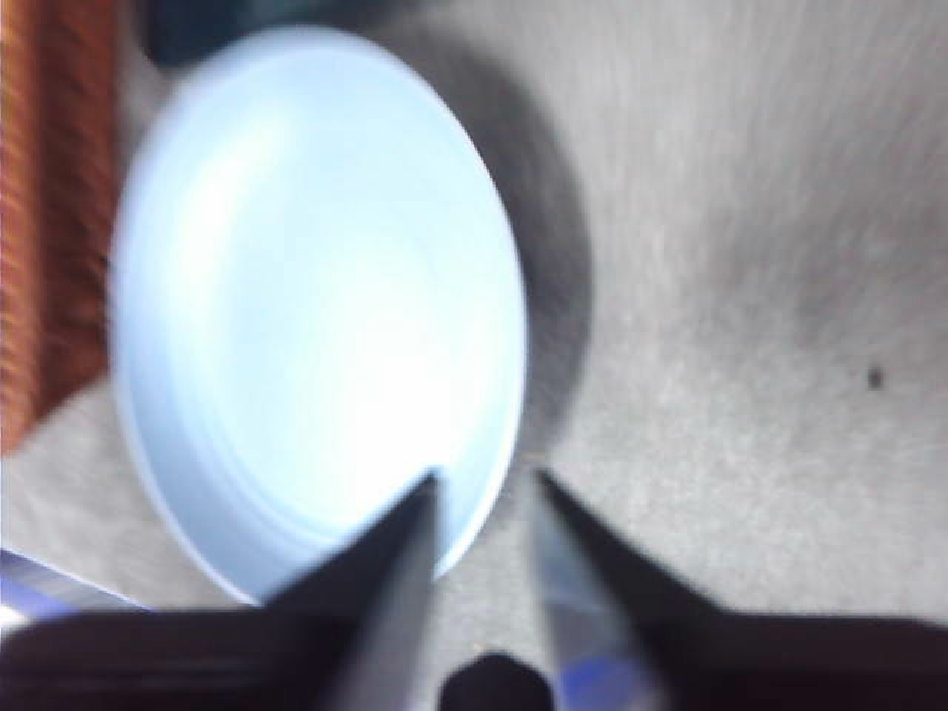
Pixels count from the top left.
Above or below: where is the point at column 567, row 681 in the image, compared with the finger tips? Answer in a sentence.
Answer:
In the image, the point at column 567, row 681 is below the finger tips.
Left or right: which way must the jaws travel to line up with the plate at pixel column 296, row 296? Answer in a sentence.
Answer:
For the plate, it's left.
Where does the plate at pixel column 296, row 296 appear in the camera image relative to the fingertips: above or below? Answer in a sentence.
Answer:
The plate at pixel column 296, row 296 appears above the fingertips in the camera image.
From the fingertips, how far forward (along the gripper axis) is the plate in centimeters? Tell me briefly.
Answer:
Roughly 14.4 cm.
